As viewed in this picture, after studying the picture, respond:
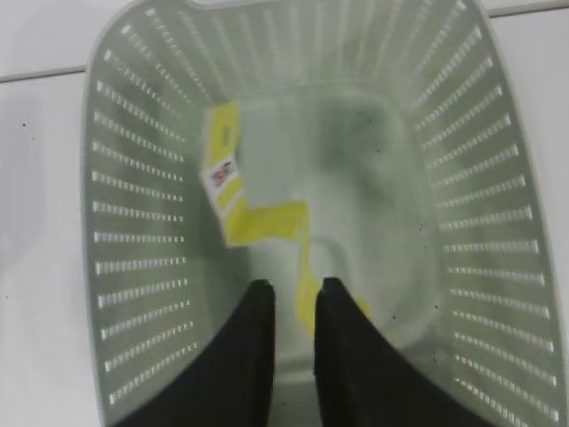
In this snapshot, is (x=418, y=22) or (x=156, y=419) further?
(x=418, y=22)

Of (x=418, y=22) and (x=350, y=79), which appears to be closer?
(x=418, y=22)

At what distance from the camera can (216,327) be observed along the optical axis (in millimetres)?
251

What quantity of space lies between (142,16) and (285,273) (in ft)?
0.454

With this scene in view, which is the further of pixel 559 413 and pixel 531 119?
pixel 531 119

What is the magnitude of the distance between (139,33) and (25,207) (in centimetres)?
13.4

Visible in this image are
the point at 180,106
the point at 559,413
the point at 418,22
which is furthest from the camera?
the point at 180,106

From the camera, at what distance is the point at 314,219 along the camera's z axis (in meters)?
0.251

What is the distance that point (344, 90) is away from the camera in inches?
9.94

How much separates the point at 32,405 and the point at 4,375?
0.072 ft

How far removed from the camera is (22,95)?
270 millimetres

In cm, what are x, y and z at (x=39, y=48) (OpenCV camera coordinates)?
(-14.0, -9.4, 27.3)

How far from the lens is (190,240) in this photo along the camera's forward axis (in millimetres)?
251

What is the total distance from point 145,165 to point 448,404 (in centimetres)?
18.0

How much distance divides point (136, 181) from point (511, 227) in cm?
15.5

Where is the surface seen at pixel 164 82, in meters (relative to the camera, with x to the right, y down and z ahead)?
(-0.056, -0.061, 0.221)

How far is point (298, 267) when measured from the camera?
9.83 inches

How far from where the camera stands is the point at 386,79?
0.243m

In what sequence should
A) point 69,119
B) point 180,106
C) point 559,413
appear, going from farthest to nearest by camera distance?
1. point 69,119
2. point 180,106
3. point 559,413

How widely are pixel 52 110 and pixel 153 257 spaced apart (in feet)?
0.375

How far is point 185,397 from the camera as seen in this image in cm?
7.2

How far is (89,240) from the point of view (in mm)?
170

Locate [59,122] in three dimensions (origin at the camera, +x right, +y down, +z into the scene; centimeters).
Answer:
(-12.5, -5.1, 26.8)
